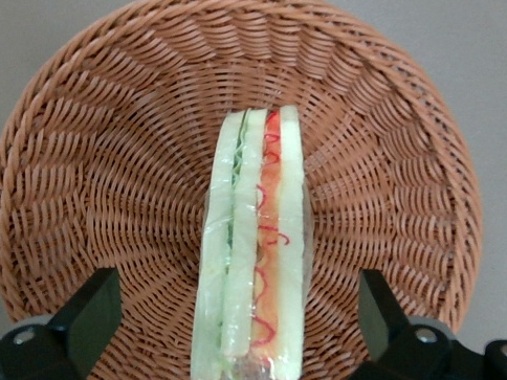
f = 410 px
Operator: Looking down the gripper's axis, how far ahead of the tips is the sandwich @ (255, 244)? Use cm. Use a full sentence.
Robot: To be level with the sandwich @ (255, 244), the gripper must still advance 3.3cm.
